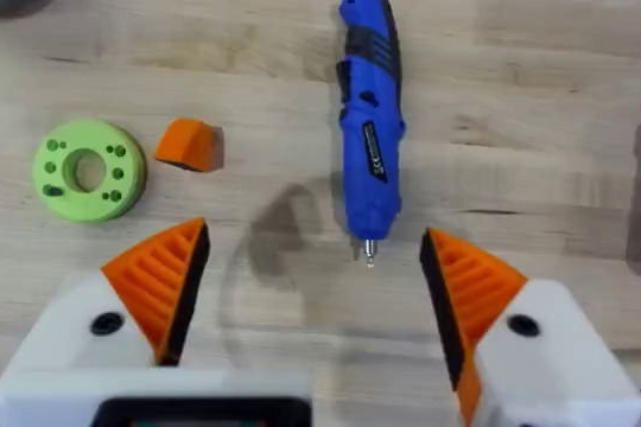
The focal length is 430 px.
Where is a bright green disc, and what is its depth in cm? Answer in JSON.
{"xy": [80, 136], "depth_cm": 36.8}
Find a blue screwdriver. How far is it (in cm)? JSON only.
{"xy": [373, 125], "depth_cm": 34.7}
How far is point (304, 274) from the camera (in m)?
0.389
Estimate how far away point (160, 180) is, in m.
0.389
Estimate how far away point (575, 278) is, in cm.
39.0
